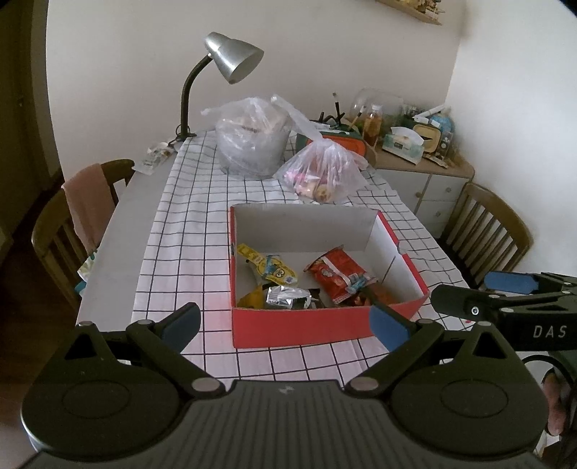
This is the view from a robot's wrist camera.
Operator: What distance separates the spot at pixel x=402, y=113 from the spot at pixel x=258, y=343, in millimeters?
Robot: 1171 millimeters.
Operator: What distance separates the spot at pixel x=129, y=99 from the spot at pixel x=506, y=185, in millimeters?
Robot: 1573 millimeters.
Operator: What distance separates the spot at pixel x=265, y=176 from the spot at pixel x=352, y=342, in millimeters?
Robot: 505 millimeters.
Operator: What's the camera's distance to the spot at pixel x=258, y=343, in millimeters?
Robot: 356 millimeters.
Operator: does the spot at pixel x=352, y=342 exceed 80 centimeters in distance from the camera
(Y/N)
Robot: N.
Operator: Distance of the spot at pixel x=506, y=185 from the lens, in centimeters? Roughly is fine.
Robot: 85 centimeters.
